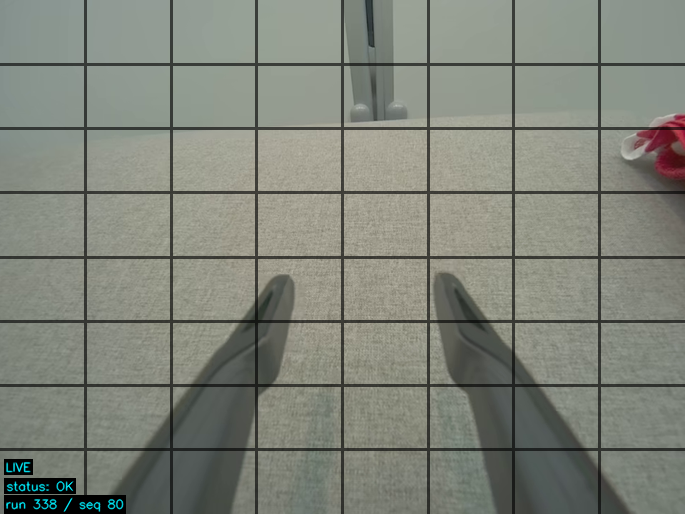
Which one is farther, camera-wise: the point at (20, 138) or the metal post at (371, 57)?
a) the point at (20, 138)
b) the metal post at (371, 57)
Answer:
a
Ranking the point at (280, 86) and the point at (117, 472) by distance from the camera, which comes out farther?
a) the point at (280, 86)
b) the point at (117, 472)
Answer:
a
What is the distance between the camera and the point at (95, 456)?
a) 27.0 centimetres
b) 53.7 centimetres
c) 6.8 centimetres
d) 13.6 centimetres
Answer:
d
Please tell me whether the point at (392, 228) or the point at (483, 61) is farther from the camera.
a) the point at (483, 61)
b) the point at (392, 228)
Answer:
a
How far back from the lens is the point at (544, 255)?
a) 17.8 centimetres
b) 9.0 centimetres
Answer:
a
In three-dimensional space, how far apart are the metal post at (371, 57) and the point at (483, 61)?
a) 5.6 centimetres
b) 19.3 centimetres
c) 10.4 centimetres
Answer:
b
